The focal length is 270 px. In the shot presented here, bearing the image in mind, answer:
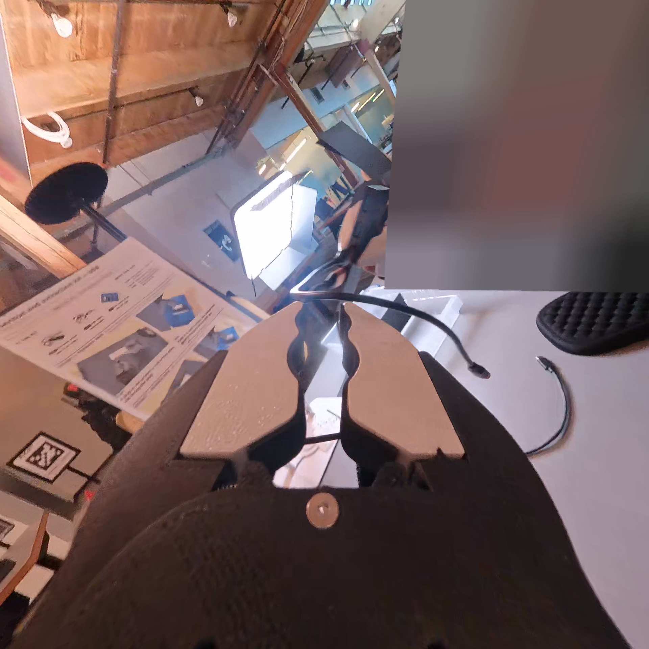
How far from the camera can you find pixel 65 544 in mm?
1875

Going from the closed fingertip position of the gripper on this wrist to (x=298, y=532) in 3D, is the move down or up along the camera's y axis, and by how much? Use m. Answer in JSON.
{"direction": "down", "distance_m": 0.045}

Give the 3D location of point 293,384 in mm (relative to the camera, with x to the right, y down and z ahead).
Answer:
(-9, 18, 81)

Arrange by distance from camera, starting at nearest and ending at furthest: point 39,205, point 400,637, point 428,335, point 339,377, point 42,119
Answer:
point 400,637 < point 428,335 < point 339,377 < point 39,205 < point 42,119

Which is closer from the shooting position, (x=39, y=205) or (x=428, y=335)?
(x=428, y=335)

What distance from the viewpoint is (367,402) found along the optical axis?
0.076m

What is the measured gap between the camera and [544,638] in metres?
0.037

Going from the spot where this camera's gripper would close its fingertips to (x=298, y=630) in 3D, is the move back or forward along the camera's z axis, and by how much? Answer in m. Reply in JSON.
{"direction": "back", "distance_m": 0.107}

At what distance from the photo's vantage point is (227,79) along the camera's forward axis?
4.676 meters

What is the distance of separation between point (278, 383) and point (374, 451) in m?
0.033

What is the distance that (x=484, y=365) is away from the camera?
48.0 cm

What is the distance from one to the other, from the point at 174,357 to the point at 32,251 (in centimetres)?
258.7

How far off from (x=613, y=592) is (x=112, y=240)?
238.35 inches

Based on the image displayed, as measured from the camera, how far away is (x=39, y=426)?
4.593m

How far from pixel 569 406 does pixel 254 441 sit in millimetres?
445

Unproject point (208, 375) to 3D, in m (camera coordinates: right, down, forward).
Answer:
(-0.036, 0.016, 0.085)

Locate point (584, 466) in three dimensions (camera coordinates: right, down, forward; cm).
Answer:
(28.8, 15.8, 30.2)

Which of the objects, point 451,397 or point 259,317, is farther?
point 259,317

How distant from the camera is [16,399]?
14.761ft

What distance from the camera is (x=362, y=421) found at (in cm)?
7.1

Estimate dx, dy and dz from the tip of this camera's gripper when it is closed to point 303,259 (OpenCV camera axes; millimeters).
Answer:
(-72, -211, 775)

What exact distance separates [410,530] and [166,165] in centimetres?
620.4

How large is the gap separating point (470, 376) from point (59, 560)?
211.0cm

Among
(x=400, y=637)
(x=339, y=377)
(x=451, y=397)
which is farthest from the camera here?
(x=339, y=377)

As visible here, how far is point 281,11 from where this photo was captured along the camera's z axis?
4.103m

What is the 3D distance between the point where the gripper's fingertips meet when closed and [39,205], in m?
1.791

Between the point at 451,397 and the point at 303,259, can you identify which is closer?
the point at 451,397
